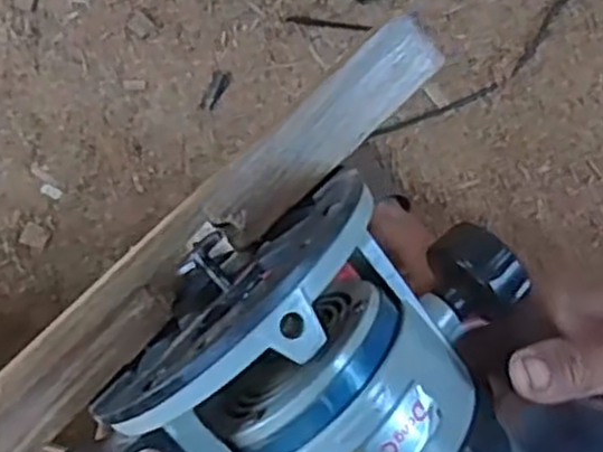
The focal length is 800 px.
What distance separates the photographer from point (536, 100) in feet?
4.202

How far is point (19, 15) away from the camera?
1.372 m

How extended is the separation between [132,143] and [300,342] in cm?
108.1

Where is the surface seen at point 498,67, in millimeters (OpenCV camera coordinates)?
(324, -260, 1295)

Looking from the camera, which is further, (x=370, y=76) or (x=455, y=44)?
(x=455, y=44)

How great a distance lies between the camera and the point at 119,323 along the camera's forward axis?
1.185 feet

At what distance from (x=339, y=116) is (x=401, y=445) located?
15.1 centimetres

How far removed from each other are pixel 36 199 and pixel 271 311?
44.33 inches

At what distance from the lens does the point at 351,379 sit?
1.132ft

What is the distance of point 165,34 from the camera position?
134.8 cm

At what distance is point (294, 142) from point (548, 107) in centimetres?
99.8

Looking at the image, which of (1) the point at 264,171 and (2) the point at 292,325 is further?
(1) the point at 264,171

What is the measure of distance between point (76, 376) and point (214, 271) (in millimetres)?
75

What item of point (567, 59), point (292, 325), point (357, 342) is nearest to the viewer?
point (292, 325)

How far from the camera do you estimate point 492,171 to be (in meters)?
1.282

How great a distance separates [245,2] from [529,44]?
48.2 centimetres

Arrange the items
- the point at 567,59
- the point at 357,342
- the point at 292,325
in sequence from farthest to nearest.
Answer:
1. the point at 567,59
2. the point at 357,342
3. the point at 292,325

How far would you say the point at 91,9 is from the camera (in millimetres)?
1361

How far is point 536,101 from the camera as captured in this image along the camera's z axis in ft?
4.202

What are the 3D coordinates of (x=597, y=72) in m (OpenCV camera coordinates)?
(0.482, -0.250, 1.281)

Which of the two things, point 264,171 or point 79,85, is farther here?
point 79,85

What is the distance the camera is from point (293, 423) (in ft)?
1.121

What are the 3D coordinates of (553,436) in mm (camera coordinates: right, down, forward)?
(136, 113, 442)
